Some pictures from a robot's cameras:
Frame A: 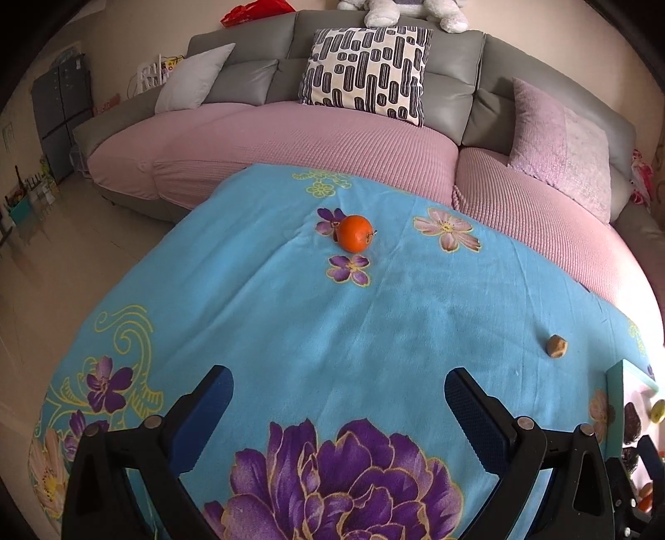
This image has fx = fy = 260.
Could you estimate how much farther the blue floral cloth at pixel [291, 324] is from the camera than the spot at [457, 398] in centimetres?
9.5 cm
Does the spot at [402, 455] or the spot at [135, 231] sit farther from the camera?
the spot at [135, 231]
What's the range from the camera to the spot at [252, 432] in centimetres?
13.7 cm
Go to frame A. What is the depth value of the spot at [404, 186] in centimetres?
38.3 cm
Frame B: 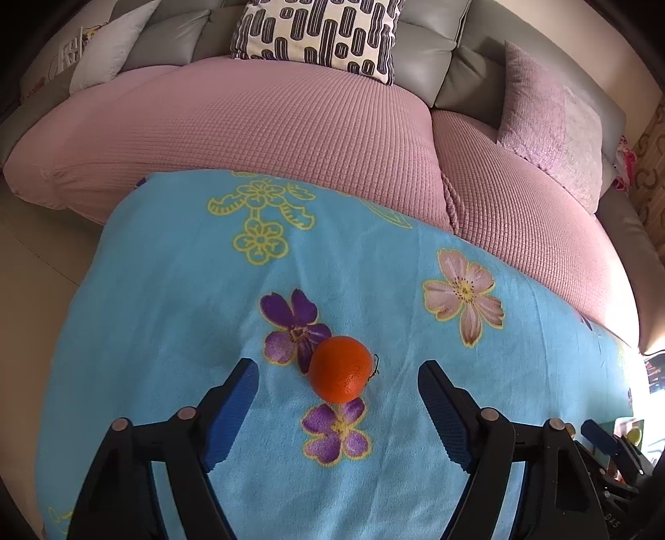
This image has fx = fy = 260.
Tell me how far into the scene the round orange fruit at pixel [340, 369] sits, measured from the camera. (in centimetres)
11.7 cm
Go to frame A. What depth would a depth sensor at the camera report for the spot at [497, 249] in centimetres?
27.1 cm
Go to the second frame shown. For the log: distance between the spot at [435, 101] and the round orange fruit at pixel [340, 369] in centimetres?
76.4 cm
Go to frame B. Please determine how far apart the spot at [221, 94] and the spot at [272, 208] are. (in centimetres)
28.7 cm
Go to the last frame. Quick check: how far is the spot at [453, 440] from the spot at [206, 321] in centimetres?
13.5 cm
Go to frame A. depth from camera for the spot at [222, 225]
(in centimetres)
24.7 cm
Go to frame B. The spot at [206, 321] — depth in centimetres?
13.3 cm
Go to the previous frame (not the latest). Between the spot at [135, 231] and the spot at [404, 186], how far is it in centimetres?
106.6 cm
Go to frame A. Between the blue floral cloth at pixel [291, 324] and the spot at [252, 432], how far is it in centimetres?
8.4 cm
